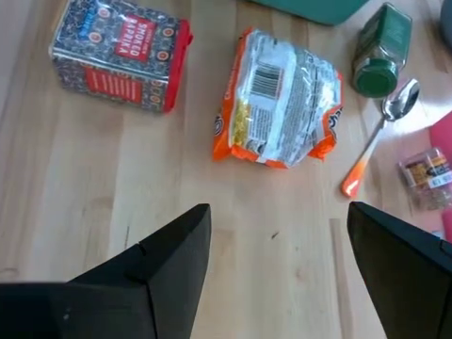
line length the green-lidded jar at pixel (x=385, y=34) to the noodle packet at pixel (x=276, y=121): 18 cm
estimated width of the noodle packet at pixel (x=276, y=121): 10 cm
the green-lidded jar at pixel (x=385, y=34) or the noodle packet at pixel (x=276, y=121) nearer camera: The noodle packet
